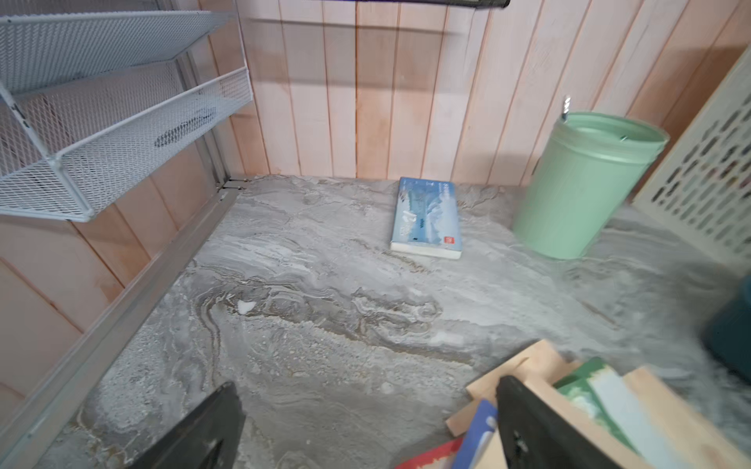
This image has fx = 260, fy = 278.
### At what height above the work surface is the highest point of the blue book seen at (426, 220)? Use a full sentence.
The top of the blue book seen at (426, 220) is 1.9 centimeters above the work surface.

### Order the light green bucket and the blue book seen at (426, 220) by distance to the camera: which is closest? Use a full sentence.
Of the light green bucket and the blue book seen at (426, 220), the one in front from the camera's view is the light green bucket.

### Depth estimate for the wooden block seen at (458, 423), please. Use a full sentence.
The photo places the wooden block seen at (458, 423) at a depth of 22.1 centimeters.

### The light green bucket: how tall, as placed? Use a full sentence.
The light green bucket stands 15.7 centimeters high.

